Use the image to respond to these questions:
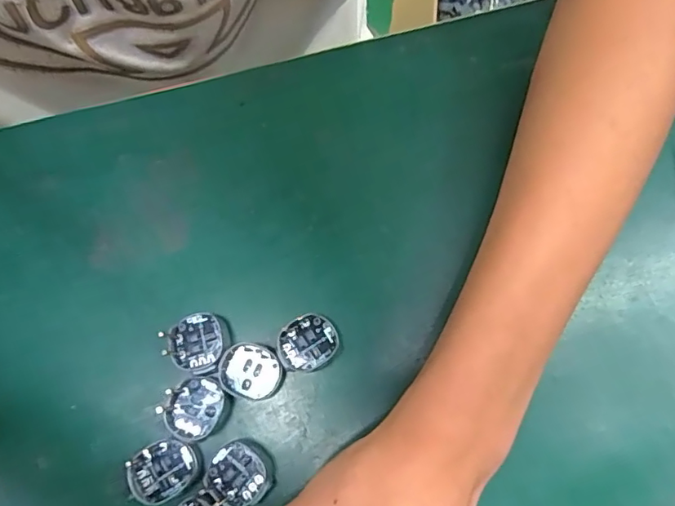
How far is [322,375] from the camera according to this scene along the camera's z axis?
252mm

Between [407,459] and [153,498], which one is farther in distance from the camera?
[153,498]

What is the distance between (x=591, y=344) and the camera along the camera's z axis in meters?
0.240

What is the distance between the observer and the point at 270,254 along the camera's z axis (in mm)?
266

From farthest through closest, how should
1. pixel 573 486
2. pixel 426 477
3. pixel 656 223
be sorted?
pixel 656 223 → pixel 573 486 → pixel 426 477

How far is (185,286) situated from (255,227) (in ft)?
0.148

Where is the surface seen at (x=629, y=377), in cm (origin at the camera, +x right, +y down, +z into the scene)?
(13.8, 5.9, 23.3)

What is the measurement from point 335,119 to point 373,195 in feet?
0.162

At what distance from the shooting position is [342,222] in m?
0.266

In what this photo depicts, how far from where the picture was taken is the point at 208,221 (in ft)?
0.895

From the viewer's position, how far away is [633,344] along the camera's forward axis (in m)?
0.237

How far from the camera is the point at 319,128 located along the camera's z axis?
0.281m

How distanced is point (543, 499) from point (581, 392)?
2.01 inches

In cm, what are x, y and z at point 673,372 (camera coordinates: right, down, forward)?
(15.9, 5.7, 23.1)

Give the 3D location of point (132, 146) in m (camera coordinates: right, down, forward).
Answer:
(-0.107, -0.056, 0.283)

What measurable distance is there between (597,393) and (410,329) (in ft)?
0.301

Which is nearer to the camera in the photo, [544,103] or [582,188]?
[582,188]

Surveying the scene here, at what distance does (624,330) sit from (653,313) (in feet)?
0.055

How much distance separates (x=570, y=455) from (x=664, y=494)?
4.2 cm

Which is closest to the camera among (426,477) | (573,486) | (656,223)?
(426,477)

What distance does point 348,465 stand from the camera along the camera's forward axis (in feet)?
0.657

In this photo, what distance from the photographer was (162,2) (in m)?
0.264

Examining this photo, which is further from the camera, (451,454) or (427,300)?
(427,300)
